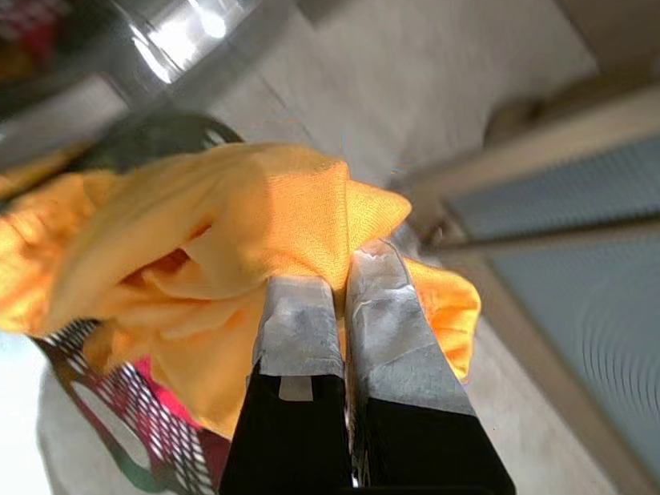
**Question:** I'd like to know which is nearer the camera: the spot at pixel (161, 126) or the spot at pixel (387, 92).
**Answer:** spot at pixel (161, 126)

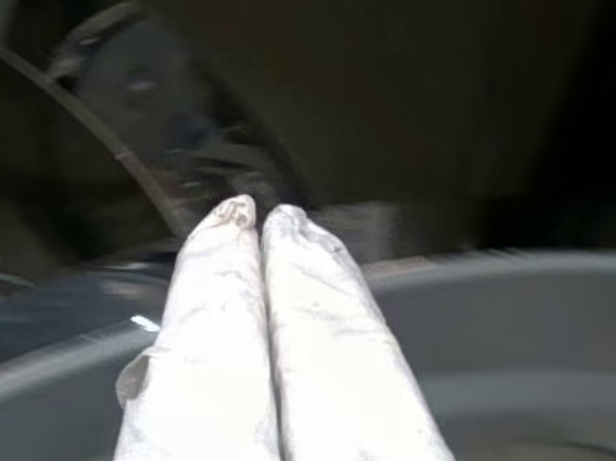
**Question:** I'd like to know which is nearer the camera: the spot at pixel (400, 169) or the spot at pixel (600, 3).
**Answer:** spot at pixel (600, 3)

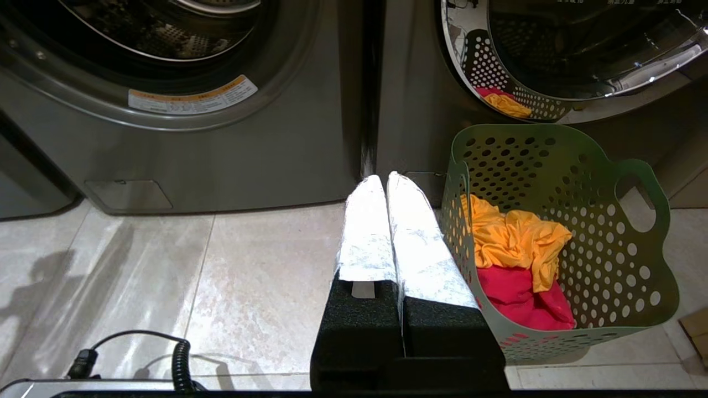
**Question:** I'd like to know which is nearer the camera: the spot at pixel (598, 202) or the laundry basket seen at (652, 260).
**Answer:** laundry basket seen at (652, 260)

